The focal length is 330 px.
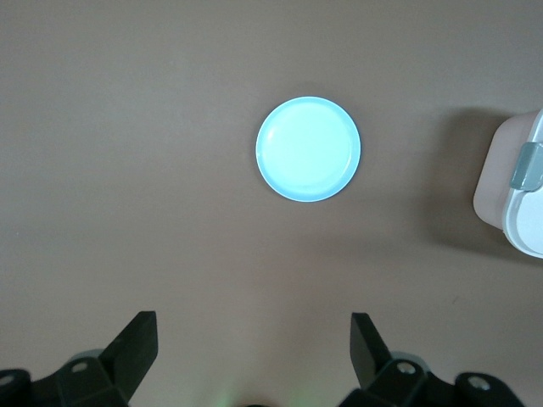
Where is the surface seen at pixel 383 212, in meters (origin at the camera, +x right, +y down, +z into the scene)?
(0.207, 0.010, 0.619)

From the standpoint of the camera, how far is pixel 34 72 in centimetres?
60.5

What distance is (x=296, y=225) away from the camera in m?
0.631

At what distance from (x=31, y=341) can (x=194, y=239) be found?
0.433m

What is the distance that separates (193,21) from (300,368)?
702 mm

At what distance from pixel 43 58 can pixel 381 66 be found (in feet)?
2.014

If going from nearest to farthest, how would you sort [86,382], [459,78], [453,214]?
[86,382]
[459,78]
[453,214]

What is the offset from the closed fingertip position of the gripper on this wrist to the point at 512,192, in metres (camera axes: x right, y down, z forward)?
(0.343, -0.082, 0.292)

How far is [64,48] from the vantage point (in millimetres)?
595

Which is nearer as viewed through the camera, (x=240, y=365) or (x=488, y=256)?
(x=488, y=256)

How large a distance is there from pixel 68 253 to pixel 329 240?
526 millimetres

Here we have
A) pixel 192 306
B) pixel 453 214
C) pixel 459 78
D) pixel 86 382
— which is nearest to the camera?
pixel 86 382

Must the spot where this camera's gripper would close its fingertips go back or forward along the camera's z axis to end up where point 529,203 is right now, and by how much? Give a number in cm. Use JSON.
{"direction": "forward", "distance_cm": 28.3}

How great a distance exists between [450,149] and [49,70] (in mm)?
751

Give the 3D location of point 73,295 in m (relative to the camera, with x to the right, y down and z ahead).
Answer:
(-0.418, 0.184, 0.678)

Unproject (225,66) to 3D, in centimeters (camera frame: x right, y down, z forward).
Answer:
(-8.8, -25.2, 58.7)

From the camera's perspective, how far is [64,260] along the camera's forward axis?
666 mm

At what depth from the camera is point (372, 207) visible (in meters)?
0.618

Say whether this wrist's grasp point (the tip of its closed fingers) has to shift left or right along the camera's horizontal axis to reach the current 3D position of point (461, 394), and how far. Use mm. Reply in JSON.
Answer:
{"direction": "right", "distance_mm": 64}

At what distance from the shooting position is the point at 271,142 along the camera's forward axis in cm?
59.8

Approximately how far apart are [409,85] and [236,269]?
468mm

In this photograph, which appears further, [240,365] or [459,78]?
[240,365]

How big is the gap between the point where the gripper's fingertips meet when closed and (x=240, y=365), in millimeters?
593

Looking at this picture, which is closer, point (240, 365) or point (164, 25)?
point (164, 25)

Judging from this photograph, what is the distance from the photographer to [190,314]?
673 mm

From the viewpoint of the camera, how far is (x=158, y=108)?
606 millimetres

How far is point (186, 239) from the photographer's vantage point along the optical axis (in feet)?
2.120
